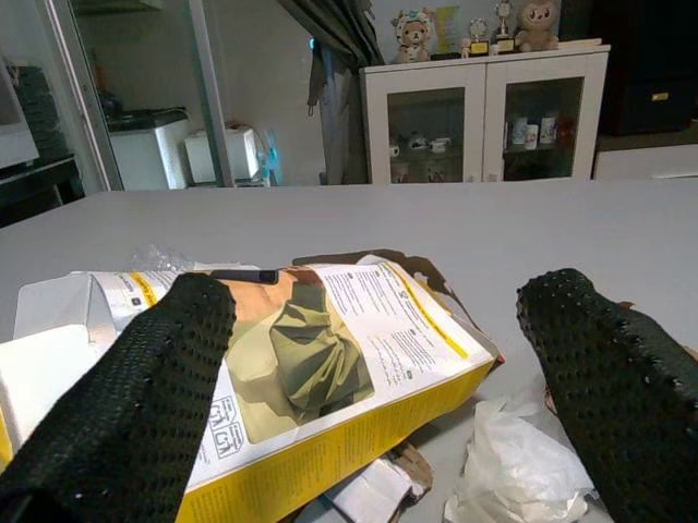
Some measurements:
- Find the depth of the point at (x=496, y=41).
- 1.418 m
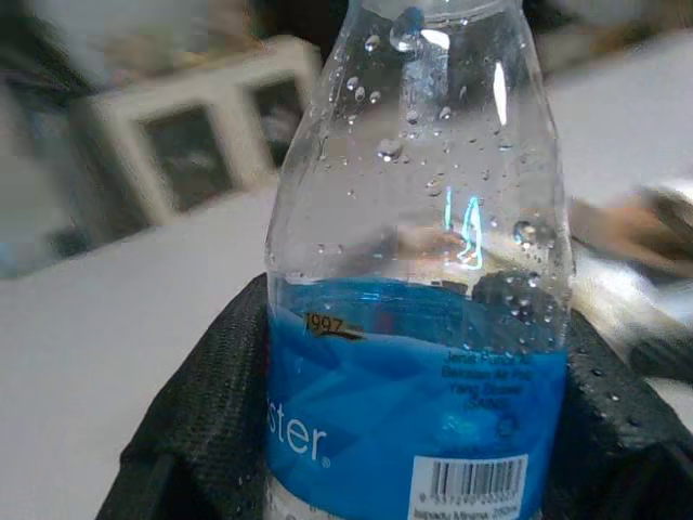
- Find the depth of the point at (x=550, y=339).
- 0.062 m
